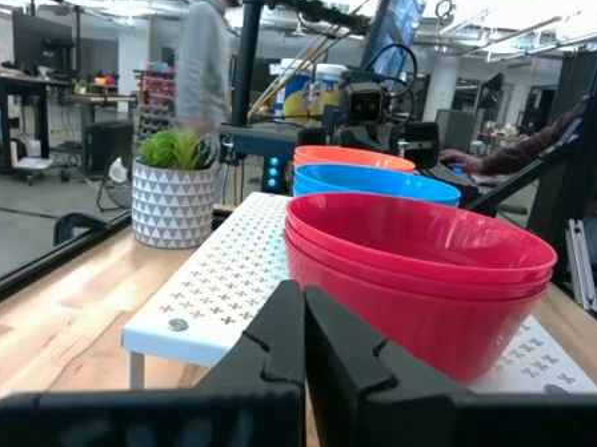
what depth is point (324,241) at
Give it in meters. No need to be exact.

0.16

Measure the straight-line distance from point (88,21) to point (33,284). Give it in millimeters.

5029

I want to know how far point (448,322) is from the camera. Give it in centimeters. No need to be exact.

16

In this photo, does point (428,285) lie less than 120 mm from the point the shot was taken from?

nope

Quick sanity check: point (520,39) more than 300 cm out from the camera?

yep

